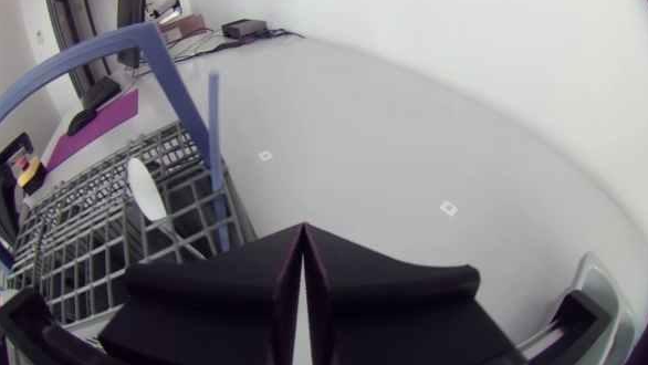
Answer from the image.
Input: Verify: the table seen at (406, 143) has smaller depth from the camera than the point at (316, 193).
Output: no
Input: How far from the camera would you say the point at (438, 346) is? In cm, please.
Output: Depth: 3.4 cm.
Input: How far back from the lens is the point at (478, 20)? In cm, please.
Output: Roughly 31.1 cm.
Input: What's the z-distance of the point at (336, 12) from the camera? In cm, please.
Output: Estimated at 57.7 cm.
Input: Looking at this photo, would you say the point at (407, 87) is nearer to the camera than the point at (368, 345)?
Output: no
